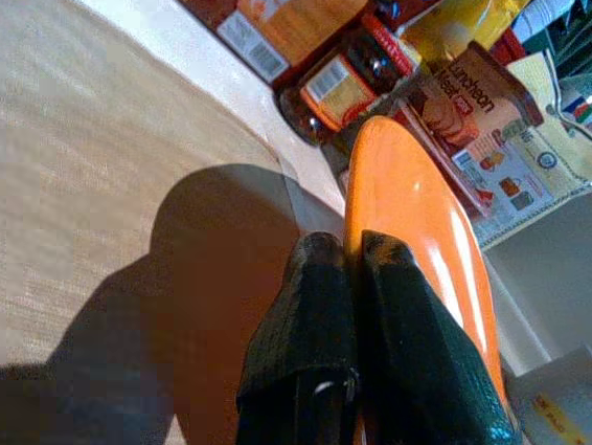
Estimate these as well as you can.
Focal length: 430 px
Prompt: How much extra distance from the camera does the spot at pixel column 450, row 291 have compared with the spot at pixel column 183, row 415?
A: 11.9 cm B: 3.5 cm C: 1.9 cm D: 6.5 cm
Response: A: 11.9 cm

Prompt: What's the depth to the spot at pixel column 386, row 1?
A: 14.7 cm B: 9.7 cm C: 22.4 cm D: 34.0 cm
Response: D: 34.0 cm

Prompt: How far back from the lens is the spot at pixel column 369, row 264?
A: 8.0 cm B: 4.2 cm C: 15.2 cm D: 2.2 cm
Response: A: 8.0 cm

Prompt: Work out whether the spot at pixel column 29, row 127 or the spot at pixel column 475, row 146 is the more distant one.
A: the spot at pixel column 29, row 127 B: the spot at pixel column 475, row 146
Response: B: the spot at pixel column 475, row 146

